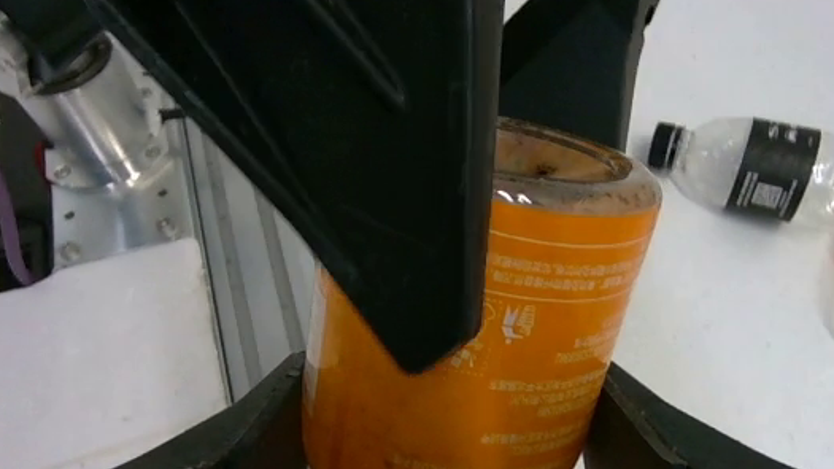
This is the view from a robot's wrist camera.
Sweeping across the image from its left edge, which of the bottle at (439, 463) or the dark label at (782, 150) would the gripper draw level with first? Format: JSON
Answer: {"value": "the bottle"}
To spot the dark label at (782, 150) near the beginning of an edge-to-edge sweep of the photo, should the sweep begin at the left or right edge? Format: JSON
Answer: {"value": "right"}
